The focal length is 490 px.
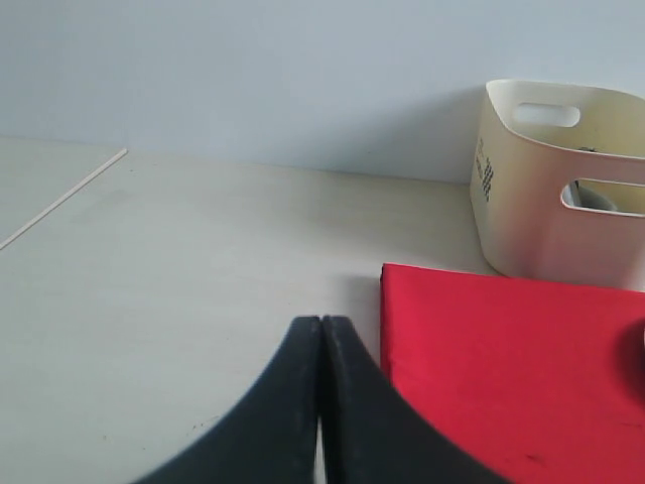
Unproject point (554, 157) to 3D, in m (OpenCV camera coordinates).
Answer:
(0.189, -0.050, 0.403)

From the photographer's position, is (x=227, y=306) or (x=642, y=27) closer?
(x=227, y=306)

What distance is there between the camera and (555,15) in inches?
21.70

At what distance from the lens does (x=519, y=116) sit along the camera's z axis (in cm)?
63.0

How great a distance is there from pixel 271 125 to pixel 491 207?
0.310m

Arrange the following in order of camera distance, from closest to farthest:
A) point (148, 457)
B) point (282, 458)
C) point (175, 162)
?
1. point (282, 458)
2. point (148, 457)
3. point (175, 162)

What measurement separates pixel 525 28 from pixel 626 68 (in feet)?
0.412

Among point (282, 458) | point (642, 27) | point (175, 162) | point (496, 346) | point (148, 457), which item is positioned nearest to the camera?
point (282, 458)

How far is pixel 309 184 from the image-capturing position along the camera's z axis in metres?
0.645

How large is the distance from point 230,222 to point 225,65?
213mm

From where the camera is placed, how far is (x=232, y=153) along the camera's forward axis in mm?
690

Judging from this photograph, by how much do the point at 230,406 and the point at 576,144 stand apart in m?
0.535

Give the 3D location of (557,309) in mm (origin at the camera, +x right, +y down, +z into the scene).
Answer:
(194, 73, 411)

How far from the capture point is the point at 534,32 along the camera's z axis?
0.563 metres

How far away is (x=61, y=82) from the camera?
66.9 cm

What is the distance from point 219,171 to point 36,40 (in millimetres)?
283

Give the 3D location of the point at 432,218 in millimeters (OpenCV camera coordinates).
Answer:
(131, -2, 579)

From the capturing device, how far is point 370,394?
0.081 metres

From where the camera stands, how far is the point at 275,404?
78mm

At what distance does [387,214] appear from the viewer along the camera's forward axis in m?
0.582

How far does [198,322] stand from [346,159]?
0.340m

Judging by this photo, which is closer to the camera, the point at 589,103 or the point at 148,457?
the point at 148,457

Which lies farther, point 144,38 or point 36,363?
point 144,38
